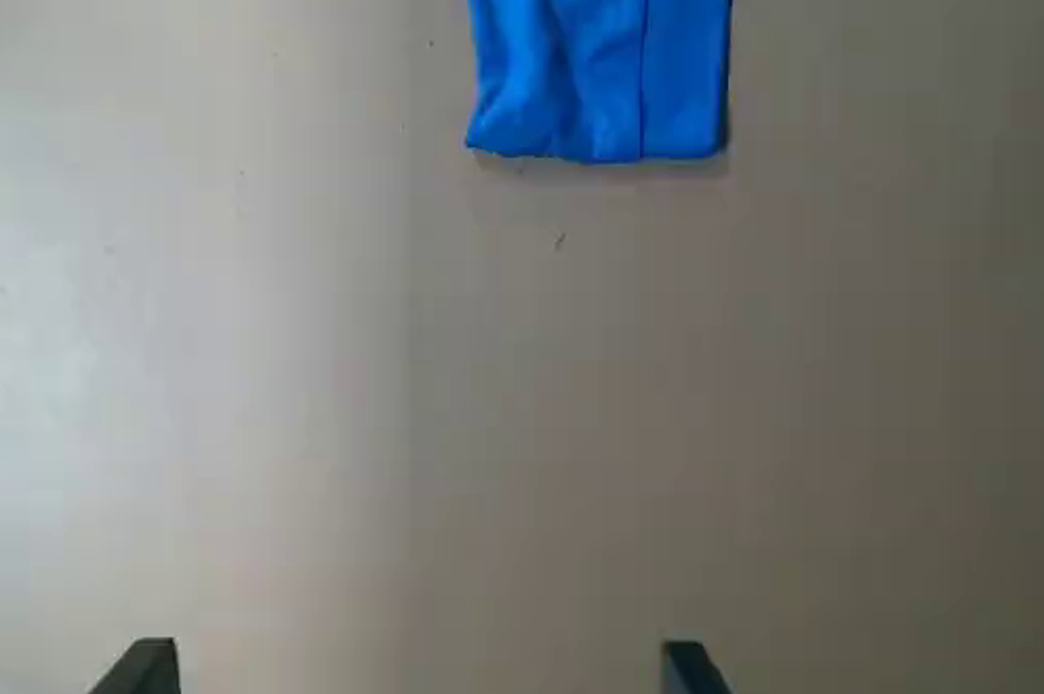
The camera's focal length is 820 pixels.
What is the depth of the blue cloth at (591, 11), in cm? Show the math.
Physical size ≈ 16.6 cm
Opposite edges: (471, 14), (728, 8)
Apparent size = √((728 - 471)² + (14 - 8)²) = 257 px
Depth = focal length × physical size / apparent size = 820 × 16.6 / 257 = 53.0 cm
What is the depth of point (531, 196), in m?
0.562
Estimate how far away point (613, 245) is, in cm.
56.9
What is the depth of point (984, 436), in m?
0.596
